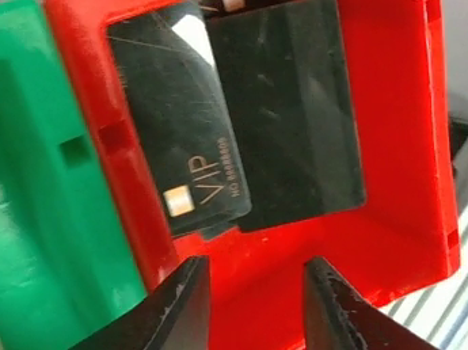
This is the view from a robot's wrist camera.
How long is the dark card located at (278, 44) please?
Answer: approximately 3.3 inches
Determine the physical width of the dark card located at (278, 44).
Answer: approximately 1.8 inches
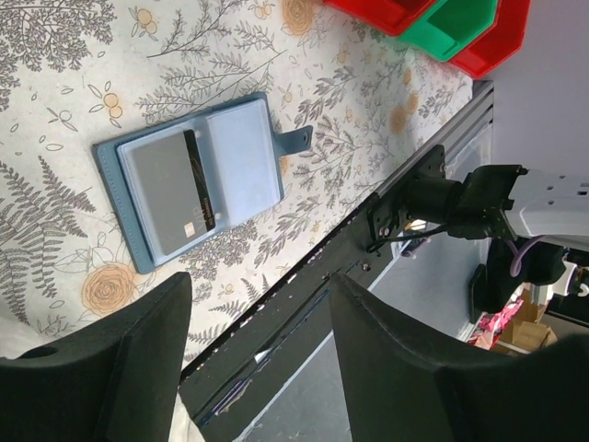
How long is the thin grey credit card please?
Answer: approximately 3.3 inches
